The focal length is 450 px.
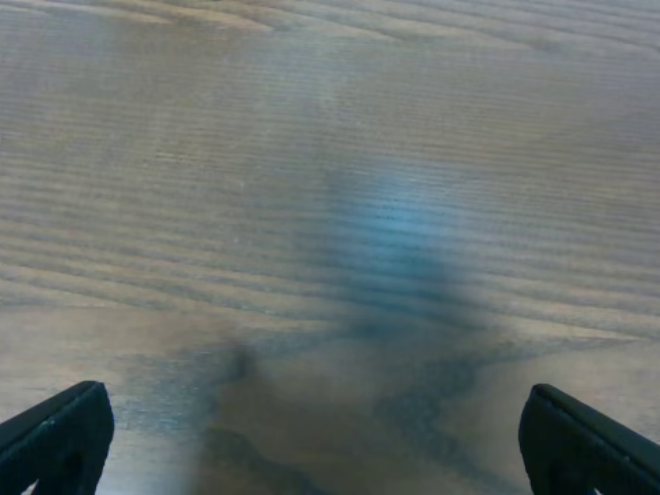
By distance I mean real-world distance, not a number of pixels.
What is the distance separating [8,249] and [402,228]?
17.6 centimetres

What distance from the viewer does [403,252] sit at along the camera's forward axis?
8.06 inches

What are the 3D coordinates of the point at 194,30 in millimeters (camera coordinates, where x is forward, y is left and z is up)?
(261, 81, 129)

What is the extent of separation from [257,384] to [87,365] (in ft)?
0.22

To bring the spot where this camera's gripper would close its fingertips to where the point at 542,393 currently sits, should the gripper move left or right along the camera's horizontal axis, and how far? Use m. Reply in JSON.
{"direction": "right", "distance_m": 0.047}

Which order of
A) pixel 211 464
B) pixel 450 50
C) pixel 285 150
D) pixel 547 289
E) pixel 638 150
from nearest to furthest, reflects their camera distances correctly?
pixel 211 464
pixel 547 289
pixel 285 150
pixel 638 150
pixel 450 50

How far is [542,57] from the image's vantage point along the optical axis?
27.5 centimetres

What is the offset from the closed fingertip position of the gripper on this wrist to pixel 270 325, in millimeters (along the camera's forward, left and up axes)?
(89, 20, 2)

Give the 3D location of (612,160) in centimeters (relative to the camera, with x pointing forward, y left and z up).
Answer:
(24.2, -15.0, 4.6)

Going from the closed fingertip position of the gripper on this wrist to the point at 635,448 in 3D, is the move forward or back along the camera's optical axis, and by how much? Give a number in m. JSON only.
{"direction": "back", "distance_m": 0.028}

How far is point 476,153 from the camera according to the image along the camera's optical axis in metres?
0.24

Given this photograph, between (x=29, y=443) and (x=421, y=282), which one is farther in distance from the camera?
(x=421, y=282)

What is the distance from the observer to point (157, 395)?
6.59 inches

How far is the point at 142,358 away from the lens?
0.17 meters

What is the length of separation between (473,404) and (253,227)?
0.12 metres

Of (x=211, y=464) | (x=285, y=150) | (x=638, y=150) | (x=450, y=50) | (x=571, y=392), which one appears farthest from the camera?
(x=450, y=50)

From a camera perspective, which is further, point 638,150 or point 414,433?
point 638,150

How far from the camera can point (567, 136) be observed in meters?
0.25

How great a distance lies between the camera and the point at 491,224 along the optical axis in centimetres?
21.6

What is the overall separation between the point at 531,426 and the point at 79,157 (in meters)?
0.22

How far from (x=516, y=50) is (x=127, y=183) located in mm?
239

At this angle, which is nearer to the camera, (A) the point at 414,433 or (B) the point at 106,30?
(A) the point at 414,433

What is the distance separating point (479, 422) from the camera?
0.571ft

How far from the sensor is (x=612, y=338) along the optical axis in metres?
0.20

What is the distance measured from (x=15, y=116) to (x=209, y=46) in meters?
0.11

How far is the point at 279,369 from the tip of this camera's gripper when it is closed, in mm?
84

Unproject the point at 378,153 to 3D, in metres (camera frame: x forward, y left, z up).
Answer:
(0.230, -0.025, 0.048)
